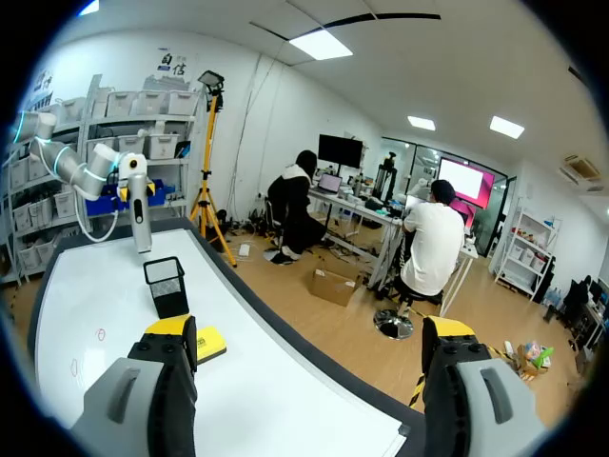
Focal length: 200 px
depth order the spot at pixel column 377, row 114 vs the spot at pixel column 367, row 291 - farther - The spot at pixel column 377, row 114
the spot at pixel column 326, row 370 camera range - 0.9 feet
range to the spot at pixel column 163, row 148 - 4.3 feet
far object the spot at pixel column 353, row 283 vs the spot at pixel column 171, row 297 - The spot at pixel column 353, row 283
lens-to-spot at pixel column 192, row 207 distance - 7.1 feet
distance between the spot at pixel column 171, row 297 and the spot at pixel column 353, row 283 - 4.6 feet
